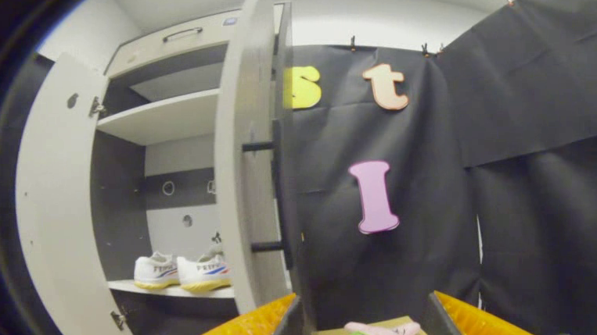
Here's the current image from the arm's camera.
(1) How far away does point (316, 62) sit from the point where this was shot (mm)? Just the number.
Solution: 1132
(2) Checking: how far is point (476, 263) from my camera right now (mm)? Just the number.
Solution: 813
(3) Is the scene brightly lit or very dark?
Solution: Brightly lit
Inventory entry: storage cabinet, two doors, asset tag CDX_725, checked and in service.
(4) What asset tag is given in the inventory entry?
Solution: The asset tag is CDX_725.
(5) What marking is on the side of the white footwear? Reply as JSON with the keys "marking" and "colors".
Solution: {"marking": "stripes", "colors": ["blue", "red"]}
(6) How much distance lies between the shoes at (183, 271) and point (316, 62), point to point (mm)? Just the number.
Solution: 1111
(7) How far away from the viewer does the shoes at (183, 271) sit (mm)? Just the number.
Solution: 413
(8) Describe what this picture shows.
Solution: An open cabinet with a pair of white shoes on a shelf stands beside a black cloth backdrop with colorful letters on it, with orange gripper fingers at the bottom edge.
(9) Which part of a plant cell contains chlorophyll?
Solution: The chloroplasts
